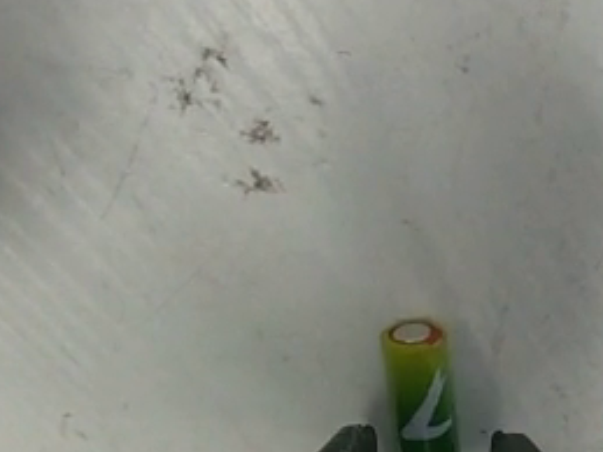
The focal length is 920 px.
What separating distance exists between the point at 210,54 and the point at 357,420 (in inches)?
2.46

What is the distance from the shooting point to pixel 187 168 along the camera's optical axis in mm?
141

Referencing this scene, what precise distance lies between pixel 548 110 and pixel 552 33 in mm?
10

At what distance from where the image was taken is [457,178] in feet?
0.44

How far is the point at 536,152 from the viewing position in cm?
13.0

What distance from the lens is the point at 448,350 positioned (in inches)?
5.58

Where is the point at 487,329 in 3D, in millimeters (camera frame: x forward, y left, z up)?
(142, -29, -16)

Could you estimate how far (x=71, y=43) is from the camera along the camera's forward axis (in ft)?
0.45

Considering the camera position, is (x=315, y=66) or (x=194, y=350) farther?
(x=194, y=350)

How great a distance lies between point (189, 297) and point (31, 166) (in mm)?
30

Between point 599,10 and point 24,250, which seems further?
point 24,250

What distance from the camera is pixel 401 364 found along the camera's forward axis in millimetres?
140

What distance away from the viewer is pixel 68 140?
143 millimetres

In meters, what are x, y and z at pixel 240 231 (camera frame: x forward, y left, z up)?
(0.143, 0.009, -0.001)

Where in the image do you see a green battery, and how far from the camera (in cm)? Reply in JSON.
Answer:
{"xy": [427, 439], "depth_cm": 14.2}

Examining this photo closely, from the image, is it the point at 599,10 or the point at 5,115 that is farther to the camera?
the point at 5,115

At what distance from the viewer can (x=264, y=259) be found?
0.473 feet

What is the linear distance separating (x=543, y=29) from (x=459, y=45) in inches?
0.45
